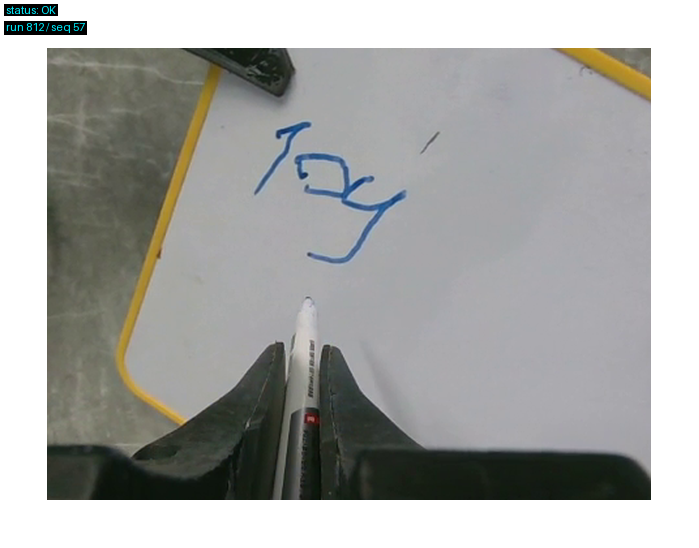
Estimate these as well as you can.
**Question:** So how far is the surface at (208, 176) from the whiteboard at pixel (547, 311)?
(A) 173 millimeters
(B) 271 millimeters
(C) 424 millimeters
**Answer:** (A) 173 millimeters

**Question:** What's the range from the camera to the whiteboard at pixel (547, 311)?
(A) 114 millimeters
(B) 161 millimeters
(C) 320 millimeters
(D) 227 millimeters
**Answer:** (D) 227 millimeters

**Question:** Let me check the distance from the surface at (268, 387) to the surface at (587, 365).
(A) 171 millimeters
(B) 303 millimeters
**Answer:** (A) 171 millimeters

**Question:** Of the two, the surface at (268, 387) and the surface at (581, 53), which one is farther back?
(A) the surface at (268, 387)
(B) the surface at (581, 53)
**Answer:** (B) the surface at (581, 53)

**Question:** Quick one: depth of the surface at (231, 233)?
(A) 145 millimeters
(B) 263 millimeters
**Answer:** (B) 263 millimeters

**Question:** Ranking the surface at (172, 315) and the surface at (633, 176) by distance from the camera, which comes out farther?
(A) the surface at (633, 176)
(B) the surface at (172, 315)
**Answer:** (B) the surface at (172, 315)

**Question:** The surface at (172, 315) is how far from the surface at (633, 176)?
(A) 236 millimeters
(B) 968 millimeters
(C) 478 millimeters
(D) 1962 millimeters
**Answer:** (A) 236 millimeters

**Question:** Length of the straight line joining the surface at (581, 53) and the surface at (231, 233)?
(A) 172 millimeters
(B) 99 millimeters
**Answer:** (A) 172 millimeters

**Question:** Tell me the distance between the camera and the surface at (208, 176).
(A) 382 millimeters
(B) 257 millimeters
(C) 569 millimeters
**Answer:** (B) 257 millimeters

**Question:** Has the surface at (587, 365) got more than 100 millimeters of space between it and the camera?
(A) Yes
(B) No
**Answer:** (A) Yes

